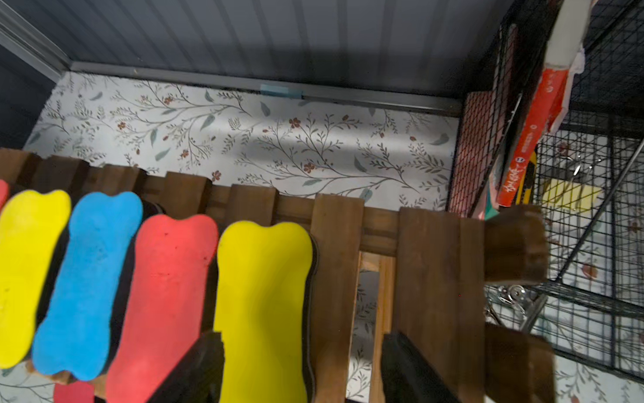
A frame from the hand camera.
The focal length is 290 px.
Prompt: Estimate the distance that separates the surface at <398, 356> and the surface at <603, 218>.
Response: 43.5 cm

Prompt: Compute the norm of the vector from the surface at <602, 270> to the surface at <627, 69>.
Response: 21.6 cm

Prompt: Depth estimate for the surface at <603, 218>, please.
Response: 38.0 cm

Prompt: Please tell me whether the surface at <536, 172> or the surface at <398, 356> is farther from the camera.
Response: the surface at <536, 172>

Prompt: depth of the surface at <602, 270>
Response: 36.7 cm

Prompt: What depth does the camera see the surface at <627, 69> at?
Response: 34.8 cm

